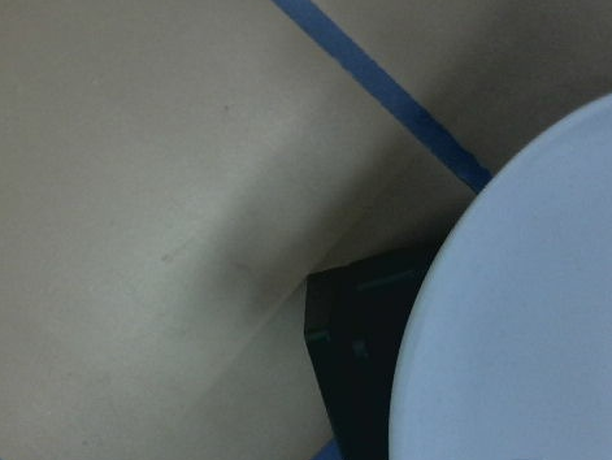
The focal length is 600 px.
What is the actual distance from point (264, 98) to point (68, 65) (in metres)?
0.078

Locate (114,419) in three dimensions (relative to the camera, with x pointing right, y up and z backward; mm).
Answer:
(-84, -83, -256)

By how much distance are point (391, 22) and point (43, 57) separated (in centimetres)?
13.4

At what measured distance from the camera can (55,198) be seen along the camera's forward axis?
242 millimetres

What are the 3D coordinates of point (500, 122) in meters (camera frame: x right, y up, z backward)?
(0.074, 0.041, -0.236)

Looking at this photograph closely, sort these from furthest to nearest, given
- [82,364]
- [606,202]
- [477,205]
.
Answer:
[82,364] > [606,202] > [477,205]

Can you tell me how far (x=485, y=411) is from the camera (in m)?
0.199

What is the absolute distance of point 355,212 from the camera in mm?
242

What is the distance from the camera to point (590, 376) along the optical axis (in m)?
0.213

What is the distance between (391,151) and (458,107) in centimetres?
2.9

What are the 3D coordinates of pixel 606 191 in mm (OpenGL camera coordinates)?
(95, 12, -198)

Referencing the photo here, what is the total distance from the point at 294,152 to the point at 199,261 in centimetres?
5.9

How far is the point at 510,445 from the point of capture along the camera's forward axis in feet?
0.670

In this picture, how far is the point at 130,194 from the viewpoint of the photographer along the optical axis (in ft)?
0.792

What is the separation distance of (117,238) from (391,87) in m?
0.124

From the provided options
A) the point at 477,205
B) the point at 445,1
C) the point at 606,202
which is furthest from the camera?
the point at 445,1

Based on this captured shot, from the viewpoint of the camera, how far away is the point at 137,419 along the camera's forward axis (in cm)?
25.6

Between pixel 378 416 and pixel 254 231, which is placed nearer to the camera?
pixel 378 416

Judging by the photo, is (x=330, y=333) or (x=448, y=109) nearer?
(x=330, y=333)

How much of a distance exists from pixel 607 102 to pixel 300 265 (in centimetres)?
12.2

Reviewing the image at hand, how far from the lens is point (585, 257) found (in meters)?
0.203

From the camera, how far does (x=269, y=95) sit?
235 mm

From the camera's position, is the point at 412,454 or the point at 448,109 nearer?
the point at 412,454
